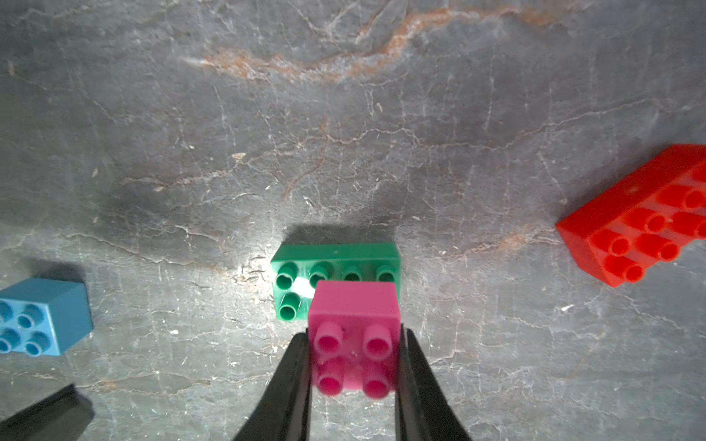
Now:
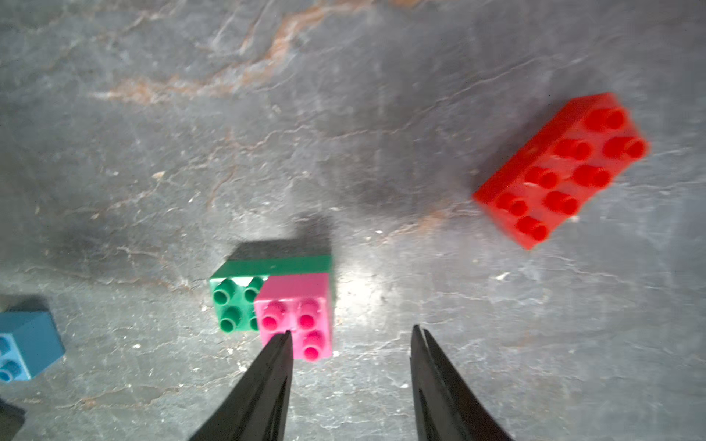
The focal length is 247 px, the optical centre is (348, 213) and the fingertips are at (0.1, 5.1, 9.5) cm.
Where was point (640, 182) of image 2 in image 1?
out of view
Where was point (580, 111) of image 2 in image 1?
[690, 159]
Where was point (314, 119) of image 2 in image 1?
[416, 123]
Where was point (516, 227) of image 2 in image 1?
[603, 263]
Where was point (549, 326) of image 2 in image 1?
[600, 361]
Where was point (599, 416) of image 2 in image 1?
out of view
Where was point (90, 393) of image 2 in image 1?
[111, 375]
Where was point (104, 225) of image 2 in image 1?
[166, 200]
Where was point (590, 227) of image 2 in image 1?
[662, 271]
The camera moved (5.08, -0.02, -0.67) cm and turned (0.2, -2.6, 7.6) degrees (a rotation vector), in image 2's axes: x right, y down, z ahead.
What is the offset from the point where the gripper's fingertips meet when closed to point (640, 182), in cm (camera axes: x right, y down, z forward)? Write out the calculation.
Match in image 1: out of view, so can't triangulate
Estimated depth ~ 13.3 cm
Right of the camera ~ 15.8 cm
Down from the camera ~ -1.5 cm
From the fingertips = (right, down, depth) - fingertips = (15.8, -1.5, 13.3) - (0.1, 5.1, 9.5) = (15.7, -6.6, 3.8) cm
If I closed now, would that point be between the fingertips? no
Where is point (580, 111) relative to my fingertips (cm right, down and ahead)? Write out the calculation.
Match in image 1: (690, 159)
Lens distortion: small
With the camera's turn undone = (690, 159) rotated by (-0.2, 2.6, -7.6) degrees = (713, 108)
Disparity in x = 713 - 580 = 133 px
Pixels from centre = 713 - 348 = 365 px
Depth = (focal length * move right - pixels from centre * move ahead) / disparity = (247 * 5.08 - 365 * (-0.67)) / 133 = (1254.76 - (-244.55)) / 133 = 1499.31 / 133 = 11.3 cm
Right of the camera ~ 10.7 cm
Down from the camera ~ -4.3 cm
From the fingertips = (right, down, depth) - fingertips = (10.7, -4.3, 11.3) - (0.1, 5.1, 9.5) = (10.6, -9.4, 1.8) cm
If I closed now, would that point be between the fingertips? no
